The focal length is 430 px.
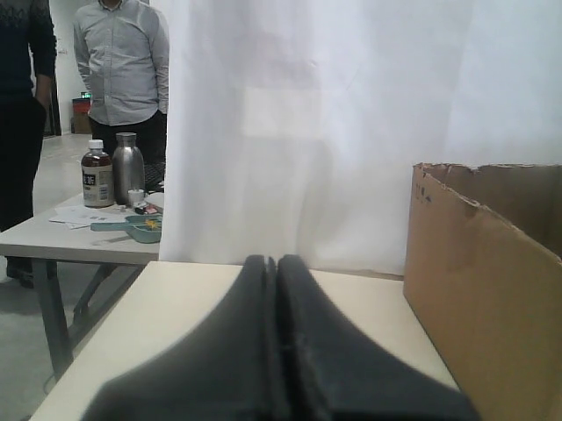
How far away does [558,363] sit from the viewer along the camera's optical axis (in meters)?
0.310

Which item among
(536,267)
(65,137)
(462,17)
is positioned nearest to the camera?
(536,267)

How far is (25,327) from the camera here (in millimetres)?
1693

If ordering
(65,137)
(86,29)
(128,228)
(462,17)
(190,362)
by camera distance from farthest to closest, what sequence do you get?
(65,137) → (86,29) → (128,228) → (462,17) → (190,362)

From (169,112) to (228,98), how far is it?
90 millimetres

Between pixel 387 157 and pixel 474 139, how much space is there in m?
0.124

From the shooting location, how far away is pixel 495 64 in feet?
1.947

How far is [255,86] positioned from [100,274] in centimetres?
147.1

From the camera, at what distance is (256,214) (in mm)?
685

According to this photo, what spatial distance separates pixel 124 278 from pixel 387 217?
1.576 metres

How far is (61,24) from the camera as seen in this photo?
4611 mm

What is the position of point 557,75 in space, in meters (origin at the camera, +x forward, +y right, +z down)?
(0.594, 0.378, -0.157)

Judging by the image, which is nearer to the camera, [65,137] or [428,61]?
[428,61]

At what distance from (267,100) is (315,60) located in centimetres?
8.8

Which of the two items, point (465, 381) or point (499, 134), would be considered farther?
point (499, 134)

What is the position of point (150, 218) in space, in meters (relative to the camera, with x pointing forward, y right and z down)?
(1.092, -0.325, 0.070)

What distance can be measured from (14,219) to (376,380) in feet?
6.350

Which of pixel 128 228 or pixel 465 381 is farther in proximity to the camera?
pixel 128 228

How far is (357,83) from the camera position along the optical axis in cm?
61.5

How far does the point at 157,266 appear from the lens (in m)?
0.698

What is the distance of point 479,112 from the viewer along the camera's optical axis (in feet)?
2.021

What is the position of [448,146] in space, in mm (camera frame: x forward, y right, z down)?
(634, 246, -64)

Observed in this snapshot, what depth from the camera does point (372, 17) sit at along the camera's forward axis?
23.15 inches
